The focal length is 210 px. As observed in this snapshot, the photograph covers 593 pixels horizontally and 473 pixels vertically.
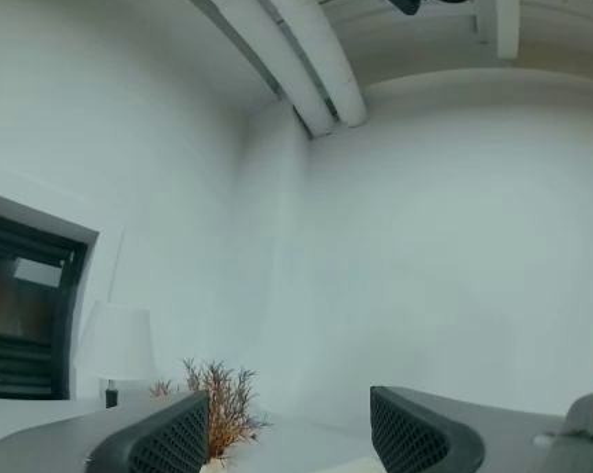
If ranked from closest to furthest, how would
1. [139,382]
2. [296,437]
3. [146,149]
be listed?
1. [296,437]
2. [139,382]
3. [146,149]

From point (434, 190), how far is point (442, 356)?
72.6 centimetres

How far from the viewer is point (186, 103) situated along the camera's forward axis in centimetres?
102.9

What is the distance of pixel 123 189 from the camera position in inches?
27.91

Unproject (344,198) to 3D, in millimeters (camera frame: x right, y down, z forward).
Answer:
(252, -203, 1101)

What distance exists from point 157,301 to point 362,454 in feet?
3.10

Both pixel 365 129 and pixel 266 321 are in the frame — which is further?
pixel 365 129

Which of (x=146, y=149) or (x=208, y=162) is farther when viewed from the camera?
(x=208, y=162)

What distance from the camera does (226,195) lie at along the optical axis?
1.19 metres

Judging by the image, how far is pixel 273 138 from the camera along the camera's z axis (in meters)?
1.26

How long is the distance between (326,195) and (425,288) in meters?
0.68

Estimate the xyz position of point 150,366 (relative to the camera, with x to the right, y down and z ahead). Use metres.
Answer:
(-0.375, 0.316, 0.388)

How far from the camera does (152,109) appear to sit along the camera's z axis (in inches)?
33.41

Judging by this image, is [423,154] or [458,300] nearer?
[458,300]

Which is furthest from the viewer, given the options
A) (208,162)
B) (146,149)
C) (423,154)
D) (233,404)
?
(208,162)

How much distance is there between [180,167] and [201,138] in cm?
25.1

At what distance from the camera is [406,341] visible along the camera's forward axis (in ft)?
2.33

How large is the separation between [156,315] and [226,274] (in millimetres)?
393

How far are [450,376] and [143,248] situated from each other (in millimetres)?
1339

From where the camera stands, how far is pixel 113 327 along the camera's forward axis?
0.34 metres

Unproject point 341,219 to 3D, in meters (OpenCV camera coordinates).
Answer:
(0.230, -0.090, 1.061)

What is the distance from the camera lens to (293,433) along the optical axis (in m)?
0.48

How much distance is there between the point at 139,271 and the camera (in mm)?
712
